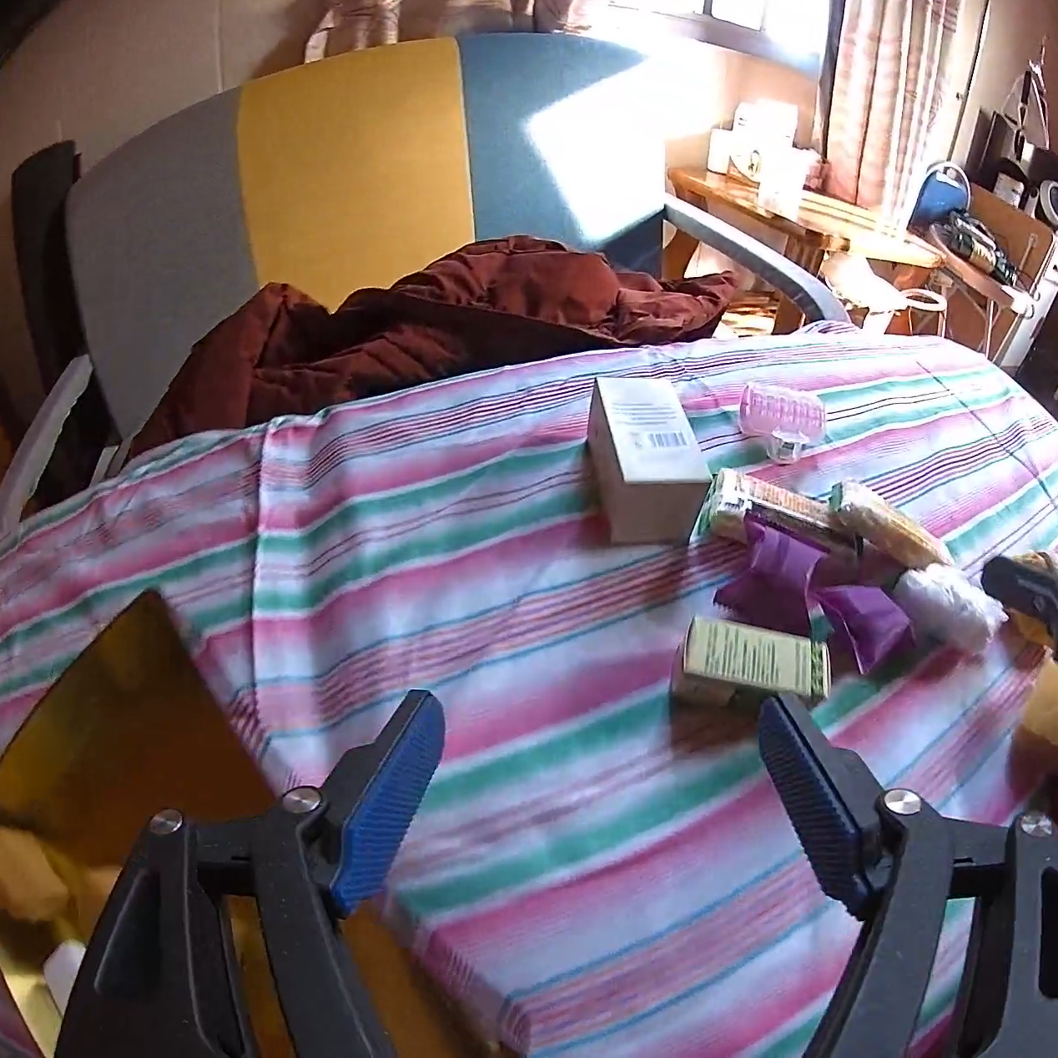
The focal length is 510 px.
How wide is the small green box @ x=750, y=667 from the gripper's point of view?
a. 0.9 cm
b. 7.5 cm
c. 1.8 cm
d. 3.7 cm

d.

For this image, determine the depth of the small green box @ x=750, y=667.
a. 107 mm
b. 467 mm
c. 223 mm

c.

